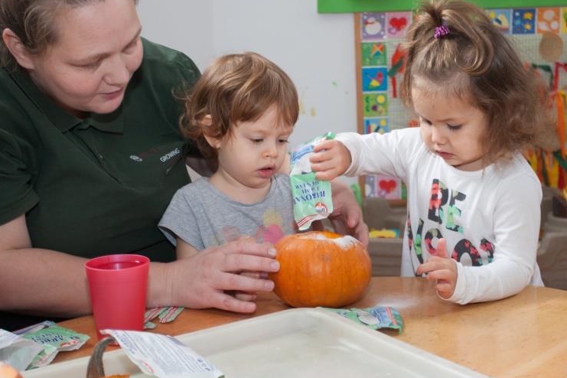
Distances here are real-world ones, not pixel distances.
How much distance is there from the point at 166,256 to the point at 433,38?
694 mm

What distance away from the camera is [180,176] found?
1623mm

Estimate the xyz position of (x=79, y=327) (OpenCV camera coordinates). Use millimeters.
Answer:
(-313, 214, 1213)

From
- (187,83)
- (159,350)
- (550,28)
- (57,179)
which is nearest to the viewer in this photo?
(159,350)

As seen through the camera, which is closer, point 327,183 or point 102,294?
point 102,294

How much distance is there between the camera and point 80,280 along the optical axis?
1273 mm

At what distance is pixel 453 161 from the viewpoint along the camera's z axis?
1.49 m

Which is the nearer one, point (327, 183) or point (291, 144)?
point (327, 183)

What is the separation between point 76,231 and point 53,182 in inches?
3.8

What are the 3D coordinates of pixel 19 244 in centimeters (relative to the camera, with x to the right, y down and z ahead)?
(-44, 9, 130)

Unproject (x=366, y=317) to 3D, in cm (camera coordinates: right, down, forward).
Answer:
(12, 19, 115)

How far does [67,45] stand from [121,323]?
0.49m

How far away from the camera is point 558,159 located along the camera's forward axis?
3055 millimetres

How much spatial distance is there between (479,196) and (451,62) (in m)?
0.26

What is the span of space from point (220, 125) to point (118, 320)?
1.70 feet

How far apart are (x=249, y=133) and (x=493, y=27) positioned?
51cm

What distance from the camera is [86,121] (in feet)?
4.79

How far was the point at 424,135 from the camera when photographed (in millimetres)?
1500

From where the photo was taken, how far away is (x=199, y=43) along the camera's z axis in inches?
120

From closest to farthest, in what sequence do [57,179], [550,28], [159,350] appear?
[159,350]
[57,179]
[550,28]

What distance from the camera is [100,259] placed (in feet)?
3.78

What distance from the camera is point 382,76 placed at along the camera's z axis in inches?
121

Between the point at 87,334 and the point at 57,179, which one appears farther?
the point at 57,179
